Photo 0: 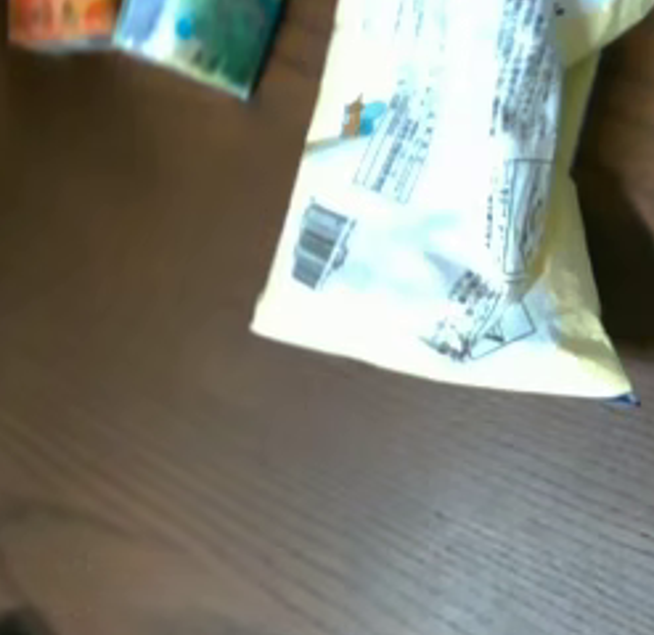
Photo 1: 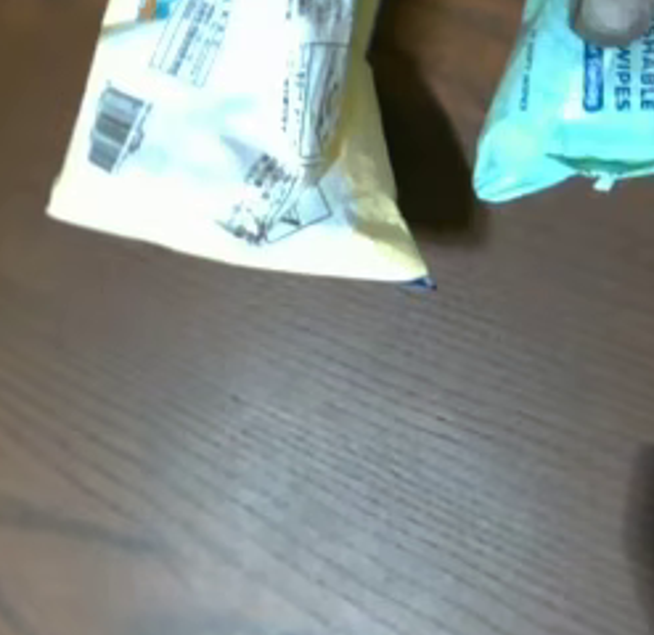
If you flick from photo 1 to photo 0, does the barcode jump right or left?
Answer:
Right
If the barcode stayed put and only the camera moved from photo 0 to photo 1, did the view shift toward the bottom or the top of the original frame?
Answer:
The bottom
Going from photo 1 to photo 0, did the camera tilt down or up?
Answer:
Up
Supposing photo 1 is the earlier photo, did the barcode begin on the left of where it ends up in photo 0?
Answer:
Yes
